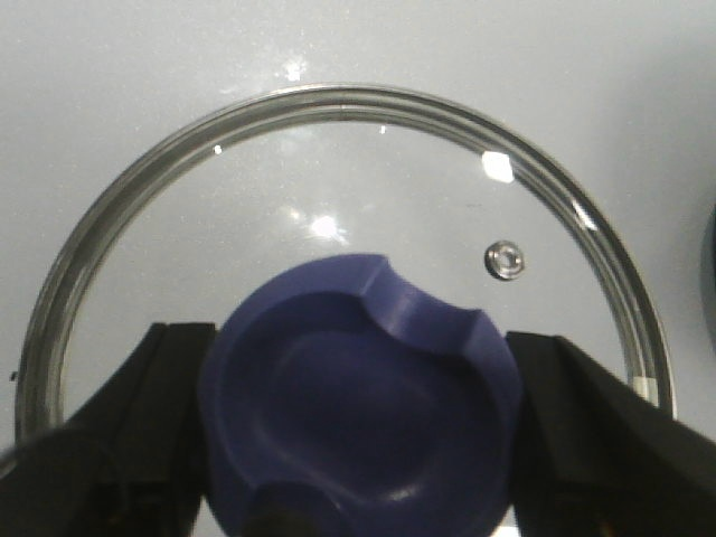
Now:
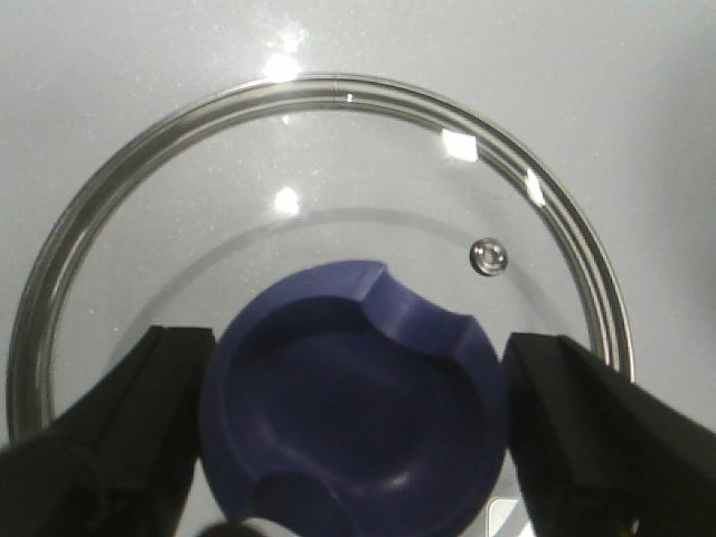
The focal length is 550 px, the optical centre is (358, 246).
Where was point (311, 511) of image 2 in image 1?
moved
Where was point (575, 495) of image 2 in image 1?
on the gripper
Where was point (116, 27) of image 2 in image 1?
[151, 66]
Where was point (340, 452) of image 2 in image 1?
moved
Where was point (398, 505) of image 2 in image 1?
moved
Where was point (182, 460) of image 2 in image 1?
on the gripper
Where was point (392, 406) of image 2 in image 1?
moved
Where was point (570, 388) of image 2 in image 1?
on the gripper
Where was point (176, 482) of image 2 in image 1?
on the gripper
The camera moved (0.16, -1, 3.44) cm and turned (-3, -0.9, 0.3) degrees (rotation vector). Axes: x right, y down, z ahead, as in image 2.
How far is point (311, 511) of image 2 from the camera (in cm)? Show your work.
Same point in image 1: it moved, so can't triangulate
Estimated depth ≈ 8.5 cm
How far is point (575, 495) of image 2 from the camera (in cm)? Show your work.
Same point in image 1: it moves with the camera, so can't triangulate
Estimated depth ≈ 7.7 cm
